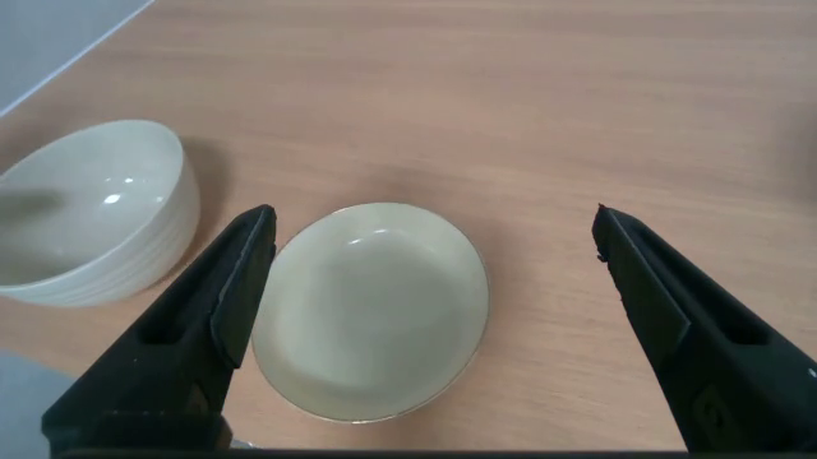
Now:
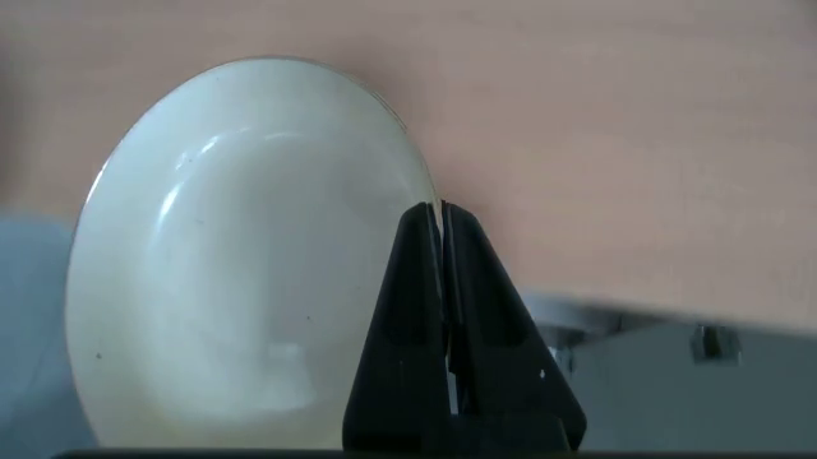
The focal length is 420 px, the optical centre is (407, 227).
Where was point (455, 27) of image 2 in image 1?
[510, 236]
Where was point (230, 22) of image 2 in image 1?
[305, 205]
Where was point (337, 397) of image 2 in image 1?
out of view
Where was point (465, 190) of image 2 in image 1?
[512, 421]
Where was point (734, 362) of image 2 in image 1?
out of view
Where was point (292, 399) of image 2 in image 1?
out of view
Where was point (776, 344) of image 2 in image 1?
out of view
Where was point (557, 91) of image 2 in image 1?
[612, 317]
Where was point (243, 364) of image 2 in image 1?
out of view
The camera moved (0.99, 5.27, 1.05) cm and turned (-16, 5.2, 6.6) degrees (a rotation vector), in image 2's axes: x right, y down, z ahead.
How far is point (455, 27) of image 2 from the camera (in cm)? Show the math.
Same point in image 1: (510, 236)
Lens distortion: small
With the camera's turn undone = (510, 236) rotated by (16, -5.2, -6.6) degrees = (467, 107)
Shift in y = 107 - 27 = 80 px
Pixels from centre = 107 - 227 = -120 px
Depth = (focal length * move down - pixels from centre * move ahead) / shift = (420 * 5.27 - (-120) * 1.05) / 80 = (2213.4 - (-126)) / 80 = 2339.4 / 80 = 29.2 cm
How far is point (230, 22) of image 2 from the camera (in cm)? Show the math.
Same point in image 1: (305, 205)
Lens distortion: small
With the camera's turn undone = (305, 205) rotated by (16, -5.2, -6.6) degrees = (248, 96)
Shift in y = 96 - 22 = 74 px
Pixels from centre = 96 - 227 = -131 px
Depth = (focal length * move down - pixels from centre * move ahead) / shift = (420 * 5.27 - (-131) * 1.05) / 74 = (2213.4 - (-137.55)) / 74 = 2350.95 / 74 = 31.8 cm
